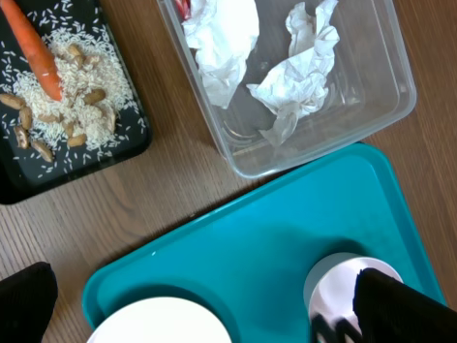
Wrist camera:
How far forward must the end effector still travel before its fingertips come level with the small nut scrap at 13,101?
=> 26.9 cm.
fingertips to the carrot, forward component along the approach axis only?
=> 26.7 cm.
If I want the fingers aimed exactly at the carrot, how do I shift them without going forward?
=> 17.0 cm to the left and 3.4 cm up.
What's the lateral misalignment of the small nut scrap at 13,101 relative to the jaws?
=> 21.3 cm to the left.
